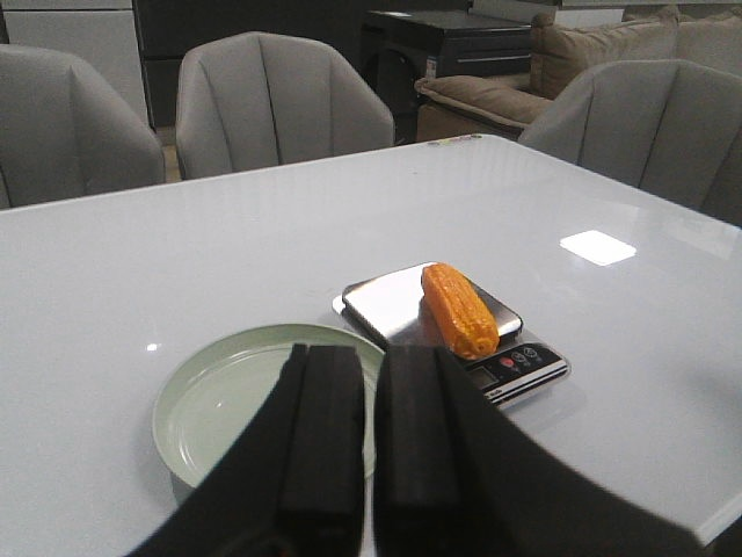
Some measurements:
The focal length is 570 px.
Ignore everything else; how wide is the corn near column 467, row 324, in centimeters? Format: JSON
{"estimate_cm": 4.5}
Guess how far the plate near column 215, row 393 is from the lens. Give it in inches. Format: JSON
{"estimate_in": 18.7}
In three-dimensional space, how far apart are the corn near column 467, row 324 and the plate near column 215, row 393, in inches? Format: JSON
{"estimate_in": 8.6}
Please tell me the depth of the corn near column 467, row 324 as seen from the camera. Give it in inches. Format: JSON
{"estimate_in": 18.4}
